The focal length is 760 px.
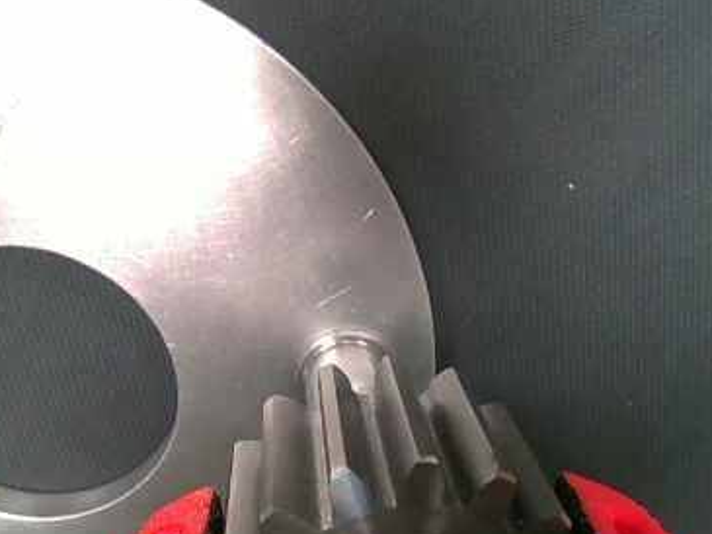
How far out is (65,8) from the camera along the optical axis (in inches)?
4.20

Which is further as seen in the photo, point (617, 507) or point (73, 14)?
point (73, 14)

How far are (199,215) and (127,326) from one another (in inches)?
1.00

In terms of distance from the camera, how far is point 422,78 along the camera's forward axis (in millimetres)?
120

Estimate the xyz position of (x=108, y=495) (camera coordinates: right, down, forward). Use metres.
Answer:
(-0.046, 0.043, 0.136)

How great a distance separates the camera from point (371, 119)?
121 mm

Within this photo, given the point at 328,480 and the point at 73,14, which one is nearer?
the point at 328,480

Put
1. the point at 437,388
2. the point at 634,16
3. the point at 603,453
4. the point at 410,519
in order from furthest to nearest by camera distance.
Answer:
the point at 603,453 → the point at 634,16 → the point at 437,388 → the point at 410,519

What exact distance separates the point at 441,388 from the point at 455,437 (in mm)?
12

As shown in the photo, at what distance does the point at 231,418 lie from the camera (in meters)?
0.13

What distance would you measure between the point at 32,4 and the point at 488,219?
0.252ft

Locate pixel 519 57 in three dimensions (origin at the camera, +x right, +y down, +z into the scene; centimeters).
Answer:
(2.5, -3.2, 12.1)

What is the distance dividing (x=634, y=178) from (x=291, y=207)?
0.06 meters

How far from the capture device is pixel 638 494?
0.497 feet

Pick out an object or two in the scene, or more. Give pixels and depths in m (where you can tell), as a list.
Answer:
- bare pin (340, 369)
- disc (164, 195): 0.117 m

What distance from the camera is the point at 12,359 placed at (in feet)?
0.42

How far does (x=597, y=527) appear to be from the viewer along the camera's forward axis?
0.08 metres

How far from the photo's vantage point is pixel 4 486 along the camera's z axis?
13.6 cm
